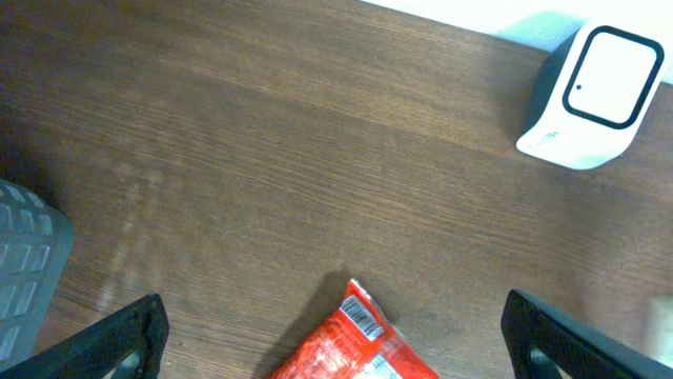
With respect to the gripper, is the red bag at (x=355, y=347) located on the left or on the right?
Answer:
right
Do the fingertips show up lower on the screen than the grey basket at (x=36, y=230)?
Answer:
yes
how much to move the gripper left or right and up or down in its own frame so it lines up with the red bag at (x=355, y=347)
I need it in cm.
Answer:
2 cm right and 18 cm down
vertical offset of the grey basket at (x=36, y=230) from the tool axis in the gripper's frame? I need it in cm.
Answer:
8 cm down
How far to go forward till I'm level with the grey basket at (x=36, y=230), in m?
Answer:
0.17 m
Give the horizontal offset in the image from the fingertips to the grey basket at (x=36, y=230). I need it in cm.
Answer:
25 cm left
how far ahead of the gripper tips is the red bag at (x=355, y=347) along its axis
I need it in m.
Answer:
0.14 m
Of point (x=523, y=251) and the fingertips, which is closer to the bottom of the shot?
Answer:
the fingertips
